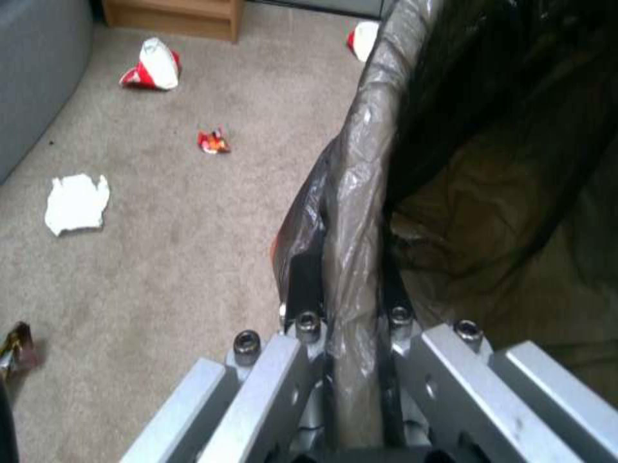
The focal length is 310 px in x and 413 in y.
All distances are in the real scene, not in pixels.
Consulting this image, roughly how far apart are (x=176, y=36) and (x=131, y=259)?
2.157ft

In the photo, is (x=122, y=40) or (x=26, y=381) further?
(x=122, y=40)

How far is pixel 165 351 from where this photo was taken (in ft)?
1.524

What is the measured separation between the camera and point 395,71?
0.120 meters

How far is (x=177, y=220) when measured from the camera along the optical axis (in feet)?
1.946

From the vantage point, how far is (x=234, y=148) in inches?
28.37

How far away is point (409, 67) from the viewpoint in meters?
0.122

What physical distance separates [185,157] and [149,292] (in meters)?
0.264

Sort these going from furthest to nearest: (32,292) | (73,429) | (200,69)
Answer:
(200,69) > (32,292) > (73,429)

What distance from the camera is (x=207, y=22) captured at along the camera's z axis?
975 millimetres

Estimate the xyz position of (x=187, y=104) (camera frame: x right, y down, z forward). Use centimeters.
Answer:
(-30.3, -24.7, 78.6)

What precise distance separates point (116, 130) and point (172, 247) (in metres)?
0.298

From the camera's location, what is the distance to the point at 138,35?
0.940 m

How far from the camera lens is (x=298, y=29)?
3.595 ft

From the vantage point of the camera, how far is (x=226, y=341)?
0.485 meters

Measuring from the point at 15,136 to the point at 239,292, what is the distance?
470 mm

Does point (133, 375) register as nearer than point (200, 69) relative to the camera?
Yes

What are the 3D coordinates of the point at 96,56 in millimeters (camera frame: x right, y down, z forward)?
(-568, -361, 838)

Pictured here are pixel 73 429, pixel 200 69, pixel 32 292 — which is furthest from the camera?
pixel 200 69

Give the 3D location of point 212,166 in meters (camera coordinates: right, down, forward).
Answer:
(-0.208, -0.112, 0.682)

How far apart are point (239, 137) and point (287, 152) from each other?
0.389 feet

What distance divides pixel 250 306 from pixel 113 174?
35.8 centimetres

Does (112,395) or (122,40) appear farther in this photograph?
(122,40)
